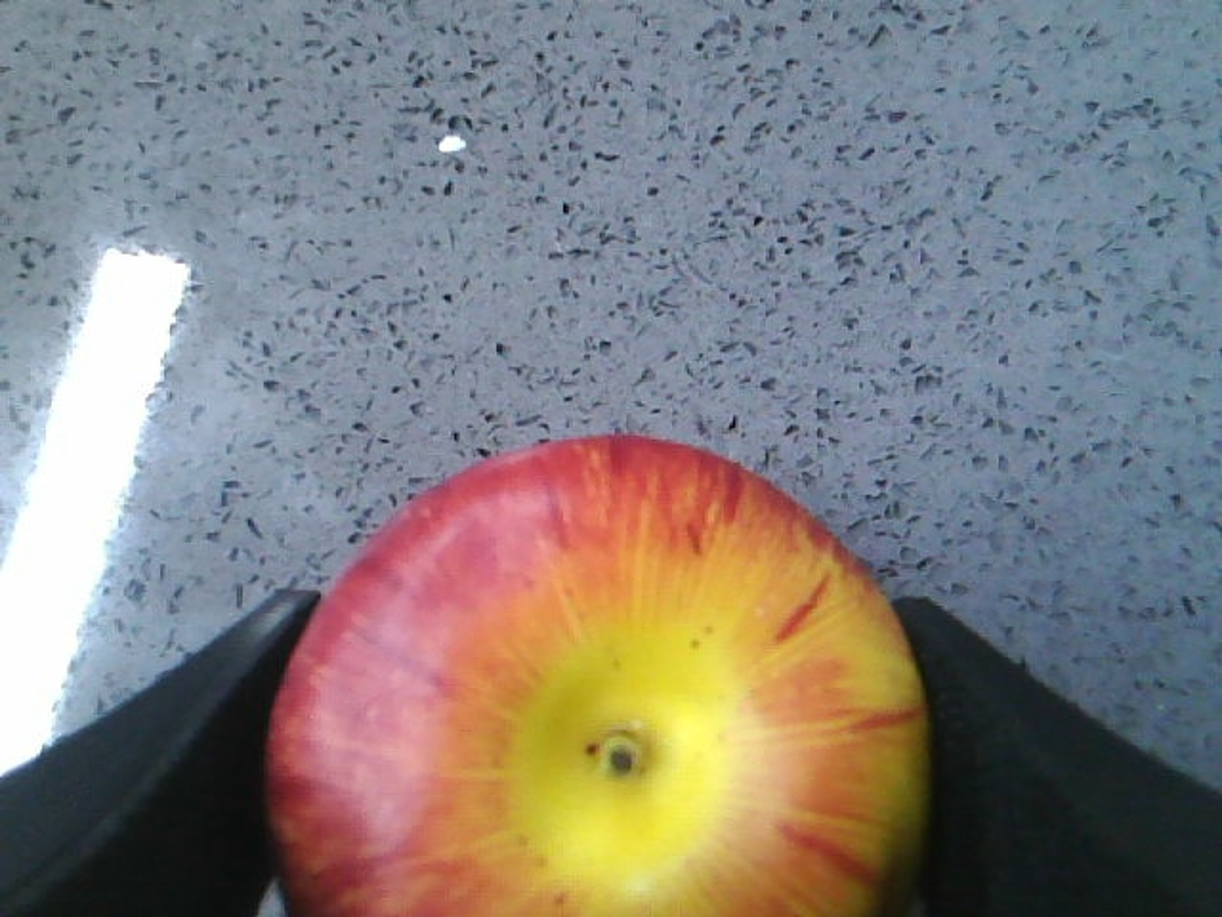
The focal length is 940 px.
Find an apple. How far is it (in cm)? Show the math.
Position in the image: (600, 682)
Edges: (285, 676), (917, 676)
Apparent size = 917 - 285 = 632 px
True size ≈ 6.2 cm
Depth = focal length · true size / apparent size = 940 · 6.2 / 632 = 9.2 cm
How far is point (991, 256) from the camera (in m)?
0.17
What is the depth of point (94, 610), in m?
0.15
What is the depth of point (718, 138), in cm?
17.2
